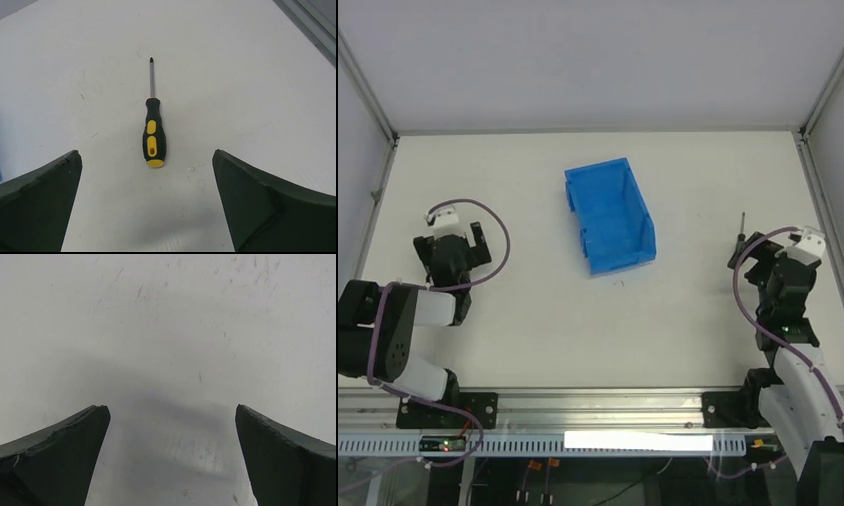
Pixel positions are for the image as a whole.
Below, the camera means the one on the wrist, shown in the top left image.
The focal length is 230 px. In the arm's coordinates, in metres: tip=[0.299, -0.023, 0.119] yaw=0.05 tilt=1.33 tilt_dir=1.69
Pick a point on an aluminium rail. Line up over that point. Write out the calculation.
Aluminium rail: at (331, 42)
Where the gripper would land: (177, 185)
Offset right in the picture ~ 0.188 m
Offset up in the picture ~ 0.151 m
Picture right, in the arm's axes = (cos(yaw), sin(yaw)) = (cos(0.05), sin(0.05)) = (0.999, 0.050)
Picture up, in the arm's axes = (-sin(yaw), cos(yaw)) = (-0.050, 0.999)
Move = offset right * picture right + offset up * picture up = 0.188 * (0.999, 0.050) + 0.151 * (-0.050, 0.999) = (0.180, 0.160) m
Target = tip + move = (0.299, -0.023) + (0.180, 0.160) = (0.479, 0.137) m
Distance to move = sqrt(0.180**2 + 0.160**2) = 0.241 m
Lined up before the move (within 0.02 m)? 0.241 >= 0.02, so no
